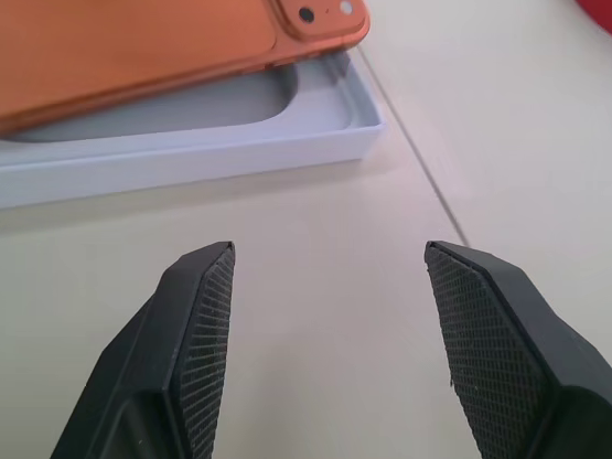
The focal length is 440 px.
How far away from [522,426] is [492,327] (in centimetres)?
1.5

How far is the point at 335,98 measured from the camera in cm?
20.7

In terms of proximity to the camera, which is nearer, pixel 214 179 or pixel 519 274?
pixel 519 274

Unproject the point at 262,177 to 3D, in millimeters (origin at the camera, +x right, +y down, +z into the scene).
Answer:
(-18, -22, 180)

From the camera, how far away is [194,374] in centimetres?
6.5

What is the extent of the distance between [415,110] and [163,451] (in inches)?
8.58

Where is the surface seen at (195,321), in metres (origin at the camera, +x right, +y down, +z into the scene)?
(-0.017, 0.014, 0.067)

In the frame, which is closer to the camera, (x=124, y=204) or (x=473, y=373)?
(x=473, y=373)

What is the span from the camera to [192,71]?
0.512 feet

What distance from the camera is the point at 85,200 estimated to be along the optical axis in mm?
147

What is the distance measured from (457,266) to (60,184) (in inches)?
4.92

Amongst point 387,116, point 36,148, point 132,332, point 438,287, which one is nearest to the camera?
point 132,332

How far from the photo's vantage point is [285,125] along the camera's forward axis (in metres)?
0.187

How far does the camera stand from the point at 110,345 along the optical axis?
0.064 metres

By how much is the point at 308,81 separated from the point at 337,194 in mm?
58

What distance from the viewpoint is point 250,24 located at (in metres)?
0.173

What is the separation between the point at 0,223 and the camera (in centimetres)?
13.3

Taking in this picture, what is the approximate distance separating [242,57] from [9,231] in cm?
10.2

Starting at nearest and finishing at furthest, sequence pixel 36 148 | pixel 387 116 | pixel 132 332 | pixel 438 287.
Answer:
pixel 132 332
pixel 438 287
pixel 36 148
pixel 387 116

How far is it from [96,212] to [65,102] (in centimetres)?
3.7

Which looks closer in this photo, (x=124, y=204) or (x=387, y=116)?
(x=124, y=204)

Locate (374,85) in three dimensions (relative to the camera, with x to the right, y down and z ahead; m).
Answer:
(0.037, -0.079, 0.239)

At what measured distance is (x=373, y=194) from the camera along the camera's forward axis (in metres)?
0.198
